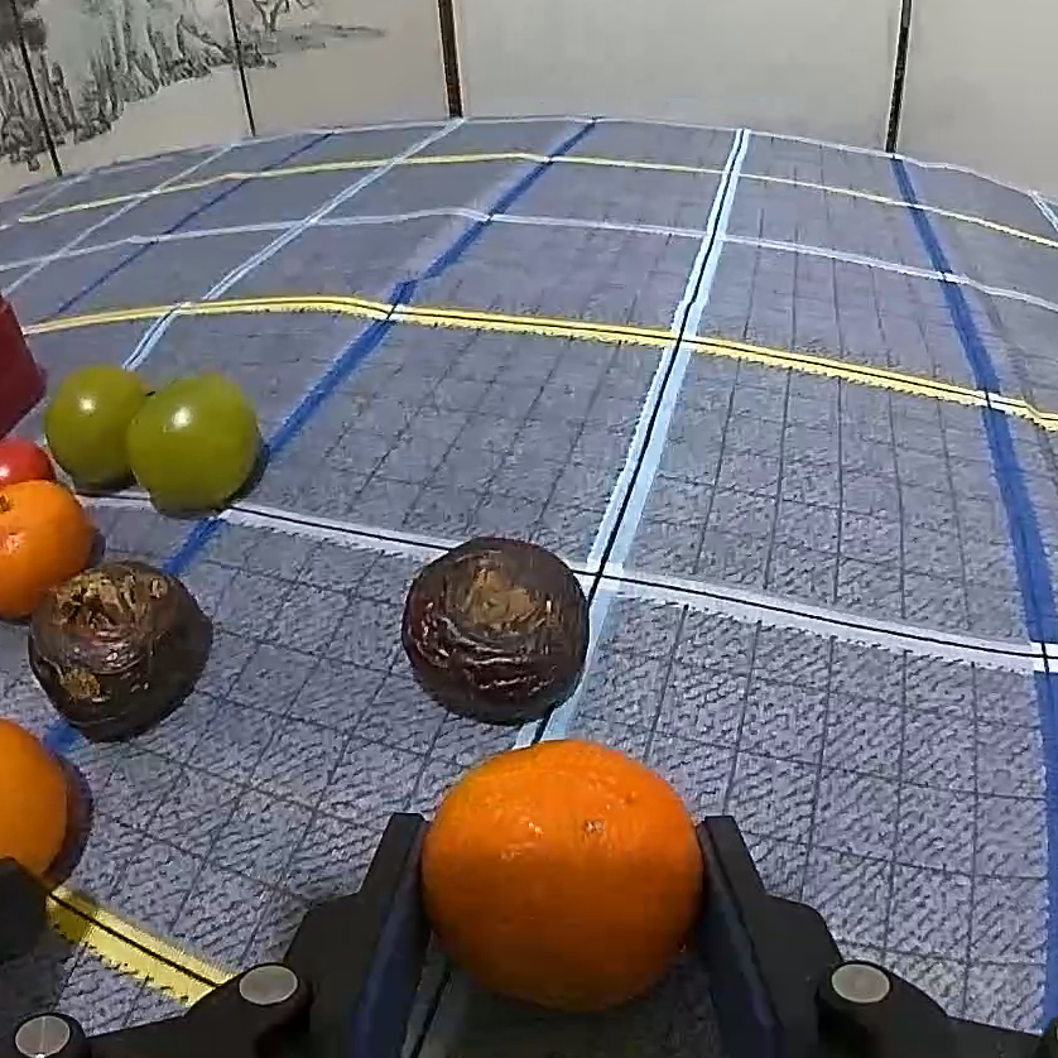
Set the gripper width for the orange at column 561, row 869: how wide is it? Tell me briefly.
It's about 3.8cm across.
